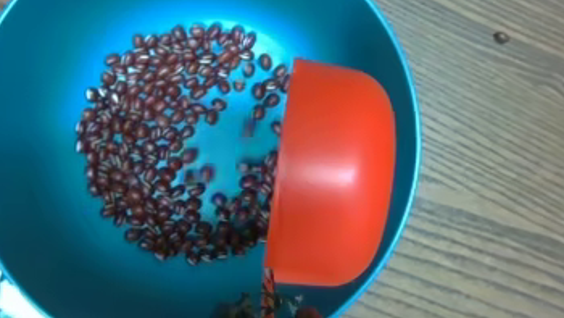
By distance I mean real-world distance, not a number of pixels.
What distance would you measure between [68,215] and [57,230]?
11 millimetres

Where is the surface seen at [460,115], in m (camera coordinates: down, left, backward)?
(-0.026, -0.104, -0.305)

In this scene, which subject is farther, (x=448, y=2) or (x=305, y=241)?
(x=448, y=2)

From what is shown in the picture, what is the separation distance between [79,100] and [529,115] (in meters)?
0.250

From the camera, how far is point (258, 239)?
0.251 meters

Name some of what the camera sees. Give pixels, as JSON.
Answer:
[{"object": "round orange plastic scoop", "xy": [331, 178]}]

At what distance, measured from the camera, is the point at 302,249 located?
122 millimetres

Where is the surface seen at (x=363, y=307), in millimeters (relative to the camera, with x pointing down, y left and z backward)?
(84, -46, -299)

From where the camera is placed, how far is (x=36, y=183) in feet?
0.719

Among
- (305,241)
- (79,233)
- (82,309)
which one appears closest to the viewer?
(305,241)

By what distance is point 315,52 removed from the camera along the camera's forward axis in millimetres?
244

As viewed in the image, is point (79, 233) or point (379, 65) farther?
point (79, 233)

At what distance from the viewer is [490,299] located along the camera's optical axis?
305mm

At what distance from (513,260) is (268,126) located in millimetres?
169

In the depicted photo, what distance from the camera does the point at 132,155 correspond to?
0.804 ft

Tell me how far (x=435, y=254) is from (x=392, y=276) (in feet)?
0.094

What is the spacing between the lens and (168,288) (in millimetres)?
237

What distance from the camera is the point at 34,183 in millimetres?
218
